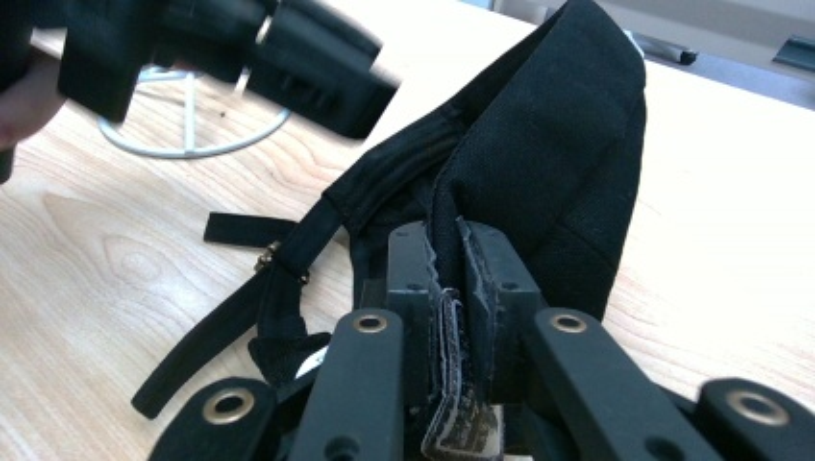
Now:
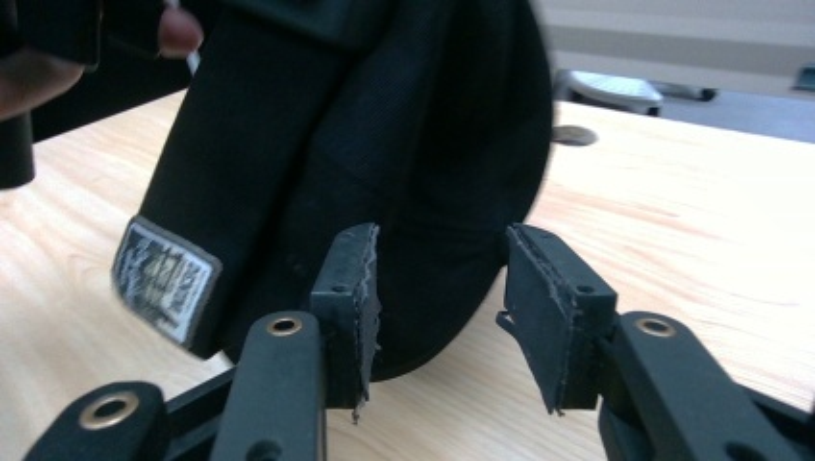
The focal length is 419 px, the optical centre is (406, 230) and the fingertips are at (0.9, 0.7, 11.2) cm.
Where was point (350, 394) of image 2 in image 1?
[421, 392]
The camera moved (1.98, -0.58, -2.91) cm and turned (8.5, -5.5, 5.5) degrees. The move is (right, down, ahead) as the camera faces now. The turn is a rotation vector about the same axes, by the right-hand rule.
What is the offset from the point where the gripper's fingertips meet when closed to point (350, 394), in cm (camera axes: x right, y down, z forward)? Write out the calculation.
In image 1: (421, 392)
Lens distortion: small
Without the rotation = (421, 392) rotated by (-8.5, 5.5, -5.5) degrees = (484, 466)
Shift in x = 484 - 350 = 134 px
Pixels from centre = 484 - 406 = 78 px
Depth = (focal length * move right - pixels from centre * move ahead) / shift = (419 * 1.98 - 78 * (-2.91)) / 134 = (829.62 - (-226.98)) / 134 = 1056.6 / 134 = 7.9 cm
Right of the camera = (x - centre x) * depth / focal length = (350 - 406) * 7.9 / 419 = -1.1 cm
Down from the camera = (y - centre y) * depth / focal length = (394 - 230) * 7.9 / 419 = 3.1 cm
From the fingertips = (right, down, depth) - fingertips = (-1.1, 3.1, 7.9) - (0.9, 0.7, 11.2) = (-2.0, 2.4, -3.3) cm
Would the fingertips close on that exact spot? maybe
